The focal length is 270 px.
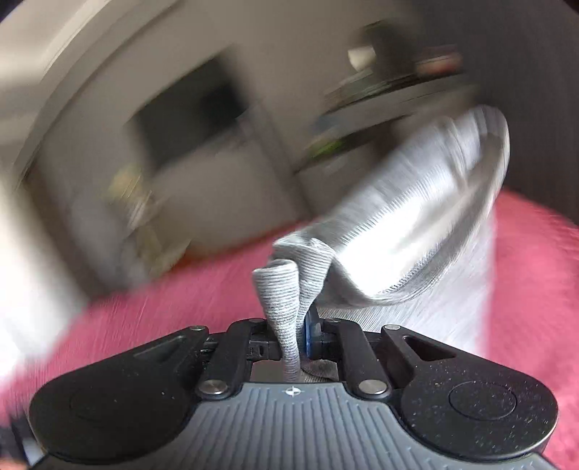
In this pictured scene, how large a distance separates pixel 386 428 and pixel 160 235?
108.40 inches

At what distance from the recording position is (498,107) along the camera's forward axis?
3.368ft

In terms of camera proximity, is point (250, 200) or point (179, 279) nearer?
point (179, 279)

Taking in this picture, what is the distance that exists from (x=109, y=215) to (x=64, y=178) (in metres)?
0.890

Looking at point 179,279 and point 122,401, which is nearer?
point 122,401

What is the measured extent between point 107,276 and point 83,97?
2.133 m

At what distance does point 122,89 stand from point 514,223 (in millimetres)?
2805

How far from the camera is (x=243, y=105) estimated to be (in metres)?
1.799

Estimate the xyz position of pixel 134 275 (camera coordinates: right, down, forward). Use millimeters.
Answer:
(-1522, 254, 2272)

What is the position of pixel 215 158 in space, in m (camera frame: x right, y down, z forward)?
(-0.647, -0.735, 2.076)

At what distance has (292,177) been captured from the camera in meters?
1.847

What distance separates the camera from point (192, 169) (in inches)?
84.05

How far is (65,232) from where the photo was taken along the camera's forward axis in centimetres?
262.2

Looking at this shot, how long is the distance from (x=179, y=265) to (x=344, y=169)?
1.636m

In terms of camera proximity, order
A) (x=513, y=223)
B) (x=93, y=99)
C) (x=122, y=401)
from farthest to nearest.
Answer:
(x=93, y=99)
(x=513, y=223)
(x=122, y=401)

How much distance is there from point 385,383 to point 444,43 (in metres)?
1.975

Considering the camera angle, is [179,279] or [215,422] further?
[179,279]

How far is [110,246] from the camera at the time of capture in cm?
258.3

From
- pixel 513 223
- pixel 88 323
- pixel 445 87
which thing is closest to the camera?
pixel 513 223

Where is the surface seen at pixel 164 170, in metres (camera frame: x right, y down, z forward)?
(-1.117, -0.677, 2.086)

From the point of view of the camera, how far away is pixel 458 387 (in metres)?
0.051

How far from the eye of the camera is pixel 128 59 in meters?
1.669

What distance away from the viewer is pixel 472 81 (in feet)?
3.687
